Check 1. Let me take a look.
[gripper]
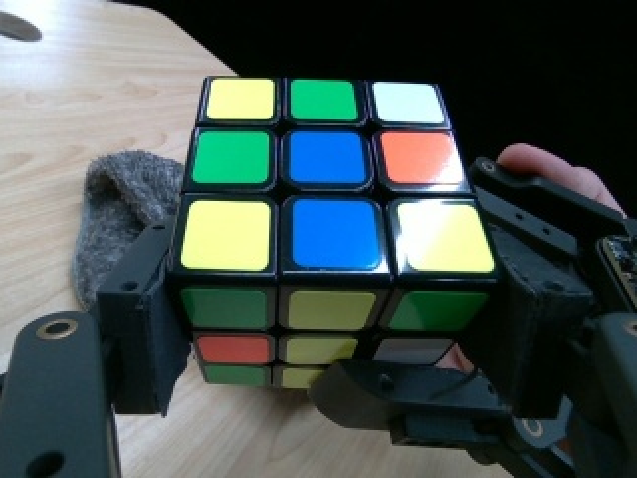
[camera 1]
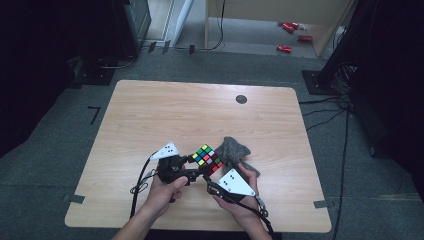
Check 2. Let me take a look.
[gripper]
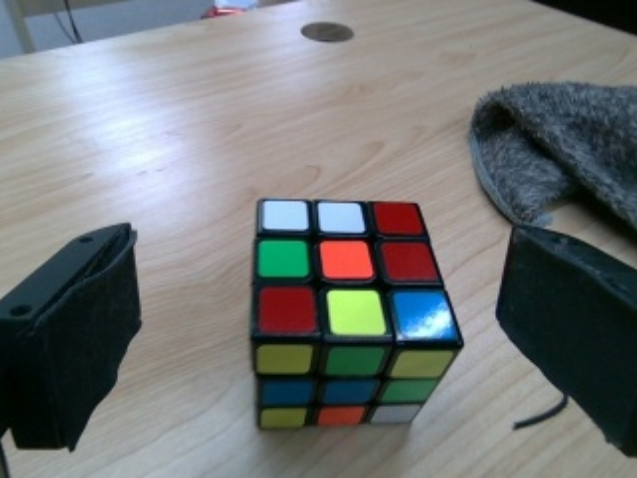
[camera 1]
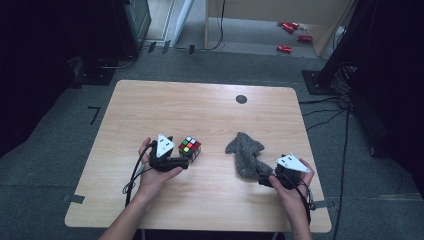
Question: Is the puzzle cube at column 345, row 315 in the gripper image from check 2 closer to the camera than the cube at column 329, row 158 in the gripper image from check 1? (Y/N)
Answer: N

